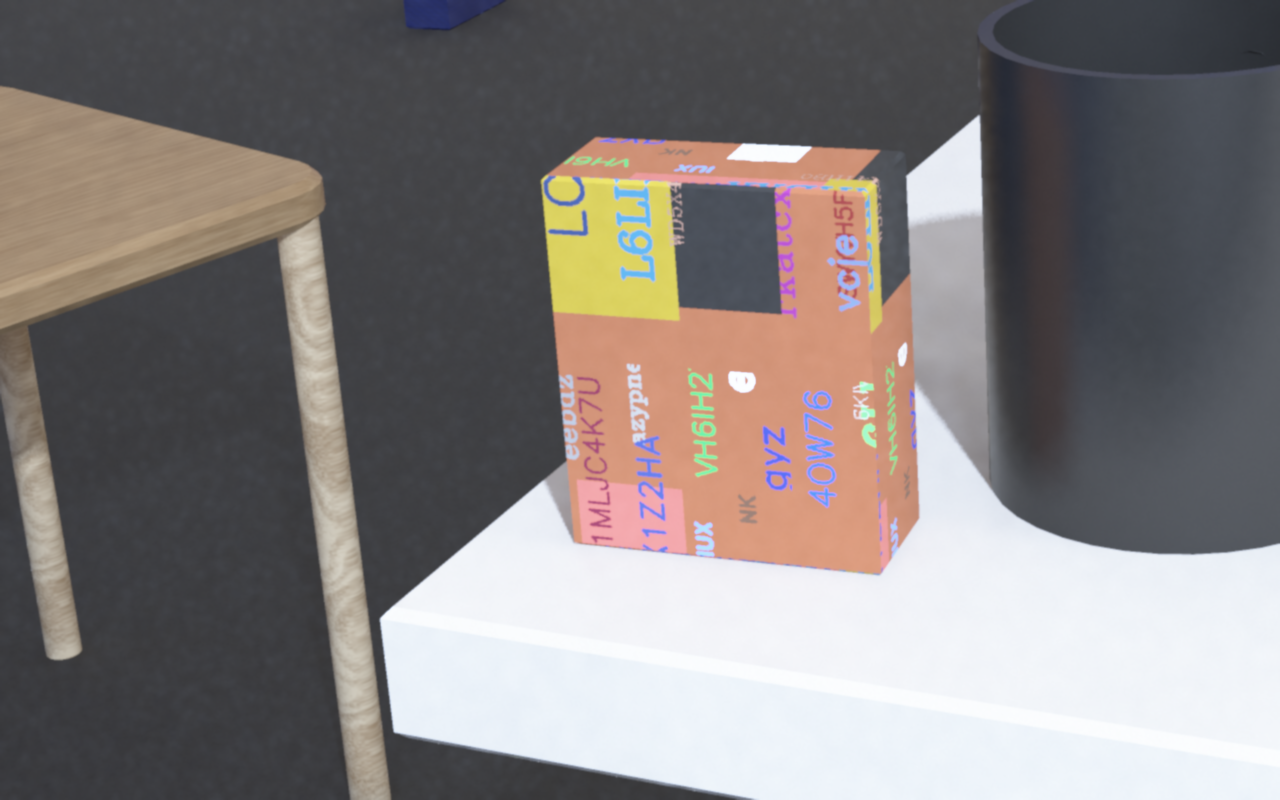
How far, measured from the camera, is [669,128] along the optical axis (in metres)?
3.388

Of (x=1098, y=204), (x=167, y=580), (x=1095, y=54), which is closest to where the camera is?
(x=1098, y=204)

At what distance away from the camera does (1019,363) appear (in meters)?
0.553

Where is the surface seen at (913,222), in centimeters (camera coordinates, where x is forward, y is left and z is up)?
(74.6, -7.5, 4.8)

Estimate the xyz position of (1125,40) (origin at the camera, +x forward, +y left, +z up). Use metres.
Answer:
(0.583, -0.104, 0.077)

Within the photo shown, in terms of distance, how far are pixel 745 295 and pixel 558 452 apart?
6.363 feet

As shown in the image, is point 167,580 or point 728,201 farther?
point 167,580

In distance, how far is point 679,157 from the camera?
0.545 metres

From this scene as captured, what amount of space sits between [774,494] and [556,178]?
0.252 ft

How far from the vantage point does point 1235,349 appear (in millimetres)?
529

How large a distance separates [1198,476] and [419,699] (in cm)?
16.2

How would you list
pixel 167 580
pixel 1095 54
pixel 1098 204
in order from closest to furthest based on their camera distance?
pixel 1098 204 < pixel 1095 54 < pixel 167 580

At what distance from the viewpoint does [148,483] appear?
2.473 m

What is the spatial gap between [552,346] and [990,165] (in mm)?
2176

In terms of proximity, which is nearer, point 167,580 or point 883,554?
point 883,554

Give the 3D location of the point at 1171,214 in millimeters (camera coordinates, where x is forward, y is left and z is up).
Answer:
(519, -101, 35)

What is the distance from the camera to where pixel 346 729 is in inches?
74.08

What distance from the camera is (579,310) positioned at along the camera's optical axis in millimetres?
549

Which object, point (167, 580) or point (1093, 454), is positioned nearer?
point (1093, 454)

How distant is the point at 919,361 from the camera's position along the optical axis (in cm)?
65.2

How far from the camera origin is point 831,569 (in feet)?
1.804

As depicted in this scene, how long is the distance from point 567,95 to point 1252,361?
10.048 ft

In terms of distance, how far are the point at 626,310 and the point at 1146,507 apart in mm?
111
